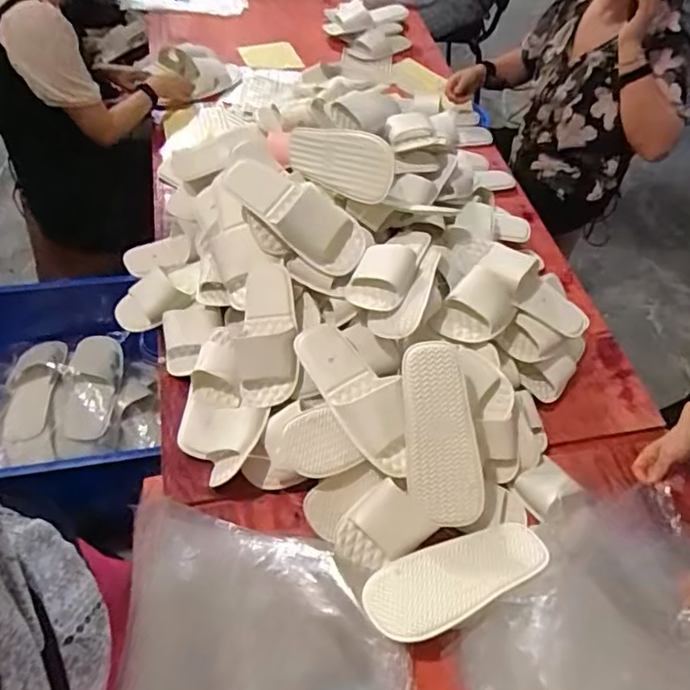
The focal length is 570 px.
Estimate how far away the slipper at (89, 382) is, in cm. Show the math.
Edges: (101, 335), (75, 442)
True span across the line of sight: about 25.3 cm
Apparent span = sqrt((101 - 75)^2 + (442 - 335)^2) = 110 px
Distance from the camera = focal length * true span / apparent span = 570 * 25.3 / 110 = 131.1 cm
